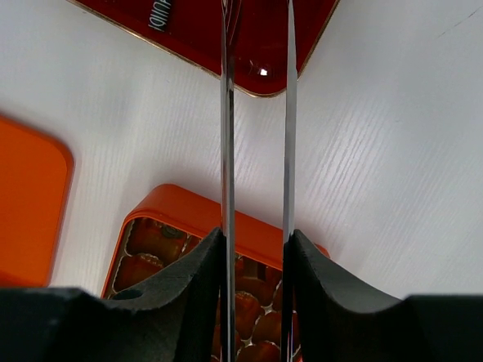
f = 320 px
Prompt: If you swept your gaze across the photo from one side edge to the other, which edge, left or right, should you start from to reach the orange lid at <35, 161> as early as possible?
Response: left

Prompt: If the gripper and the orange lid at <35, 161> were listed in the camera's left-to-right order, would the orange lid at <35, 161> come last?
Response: no

